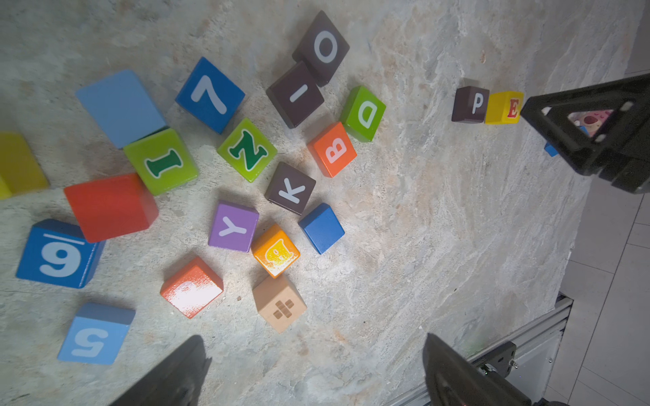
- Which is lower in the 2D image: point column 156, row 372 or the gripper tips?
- In the 2D image, point column 156, row 372 appears lower than the gripper tips.
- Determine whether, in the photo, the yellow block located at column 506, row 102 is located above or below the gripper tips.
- The yellow block located at column 506, row 102 appears above the gripper tips in the photo.
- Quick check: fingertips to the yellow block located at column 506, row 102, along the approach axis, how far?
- 19.3 cm from the fingertips.
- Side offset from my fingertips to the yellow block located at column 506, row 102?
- Just about 19.7 cm right.
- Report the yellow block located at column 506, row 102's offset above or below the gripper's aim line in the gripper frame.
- It's 7.8 cm up in the gripper's frame.
